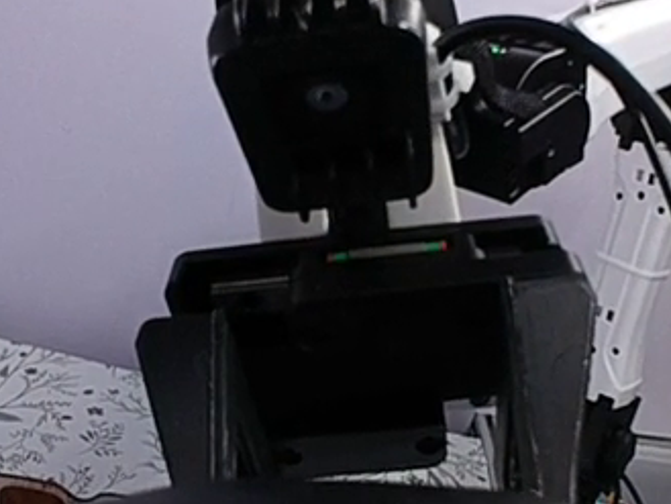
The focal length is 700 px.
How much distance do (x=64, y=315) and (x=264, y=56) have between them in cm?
74.4

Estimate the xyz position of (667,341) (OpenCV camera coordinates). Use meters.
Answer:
(0.378, 0.100, 0.726)

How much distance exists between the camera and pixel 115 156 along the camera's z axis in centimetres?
72.5

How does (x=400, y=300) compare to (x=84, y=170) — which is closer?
(x=400, y=300)

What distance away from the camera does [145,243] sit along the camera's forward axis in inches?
29.29

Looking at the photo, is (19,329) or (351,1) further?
(19,329)

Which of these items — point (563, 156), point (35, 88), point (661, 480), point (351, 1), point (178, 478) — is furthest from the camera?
point (35, 88)

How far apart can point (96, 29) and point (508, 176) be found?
578 millimetres

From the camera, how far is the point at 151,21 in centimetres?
68.8

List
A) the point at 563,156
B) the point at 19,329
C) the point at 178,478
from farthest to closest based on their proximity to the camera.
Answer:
the point at 19,329
the point at 563,156
the point at 178,478

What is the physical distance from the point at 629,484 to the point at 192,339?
63.5 centimetres

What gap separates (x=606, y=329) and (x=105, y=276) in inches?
21.17

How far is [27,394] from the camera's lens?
63.5cm

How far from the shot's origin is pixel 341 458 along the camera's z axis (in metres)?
0.19

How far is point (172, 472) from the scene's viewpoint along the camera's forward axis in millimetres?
136

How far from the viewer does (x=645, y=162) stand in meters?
0.46

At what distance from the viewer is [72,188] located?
73.9 centimetres

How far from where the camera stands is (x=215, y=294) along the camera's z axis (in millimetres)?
175

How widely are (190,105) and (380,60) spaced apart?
2.056 ft

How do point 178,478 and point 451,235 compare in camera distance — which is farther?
point 451,235

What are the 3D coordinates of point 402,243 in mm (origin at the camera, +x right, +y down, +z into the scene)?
(17, -2, 176)

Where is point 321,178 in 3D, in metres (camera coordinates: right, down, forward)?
(-0.003, -0.015, 0.142)

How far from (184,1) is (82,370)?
40.3 centimetres
